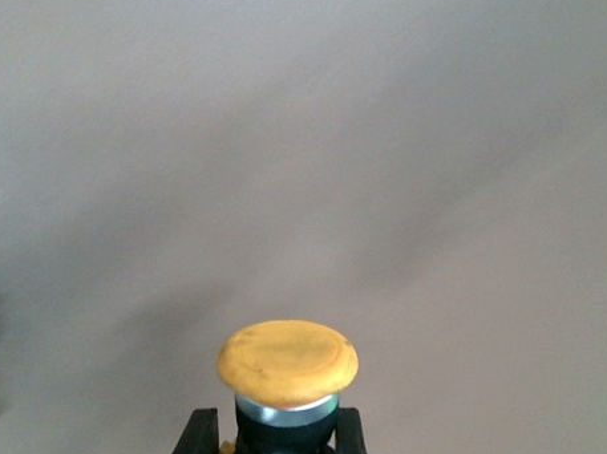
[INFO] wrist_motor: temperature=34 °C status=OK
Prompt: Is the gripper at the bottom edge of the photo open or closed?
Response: Partly open, around an object

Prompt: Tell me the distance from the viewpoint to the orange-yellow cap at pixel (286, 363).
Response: About 13.6cm from the camera.

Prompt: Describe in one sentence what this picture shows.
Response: A rounded yellow cap on a dark cylinder with a silvery ring sits between black gripper fingers, against a plain grey surface with soft shadows.

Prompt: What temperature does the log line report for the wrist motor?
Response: 34 °C

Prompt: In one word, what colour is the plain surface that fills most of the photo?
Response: Grey

